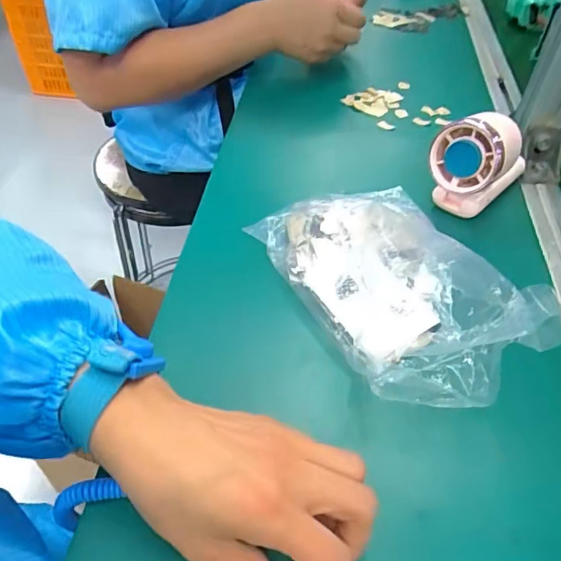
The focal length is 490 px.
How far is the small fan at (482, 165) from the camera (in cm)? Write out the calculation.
Edges: (476, 113), (476, 216)
True size ≈ 8.9 cm
Apparent size = 216 - 113 = 103 px
Distance from the camera = focal length · true size / apparent size = 490 · 8.9 / 103 = 42.3 cm
